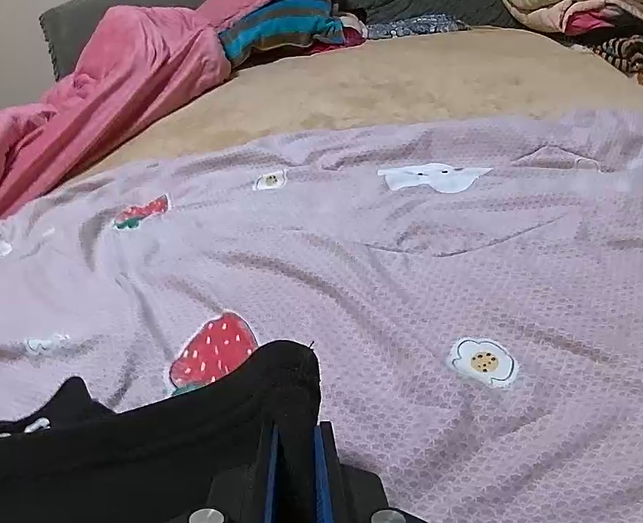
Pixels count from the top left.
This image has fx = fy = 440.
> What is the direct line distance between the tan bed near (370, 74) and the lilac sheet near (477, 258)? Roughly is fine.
735 millimetres
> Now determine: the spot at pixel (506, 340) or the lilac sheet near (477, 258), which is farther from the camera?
The lilac sheet near (477, 258)
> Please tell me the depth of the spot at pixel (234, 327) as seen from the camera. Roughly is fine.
246 millimetres
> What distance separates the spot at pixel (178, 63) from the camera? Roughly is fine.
1075 millimetres
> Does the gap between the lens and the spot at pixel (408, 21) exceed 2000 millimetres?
No
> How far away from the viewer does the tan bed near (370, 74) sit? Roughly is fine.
870 millimetres
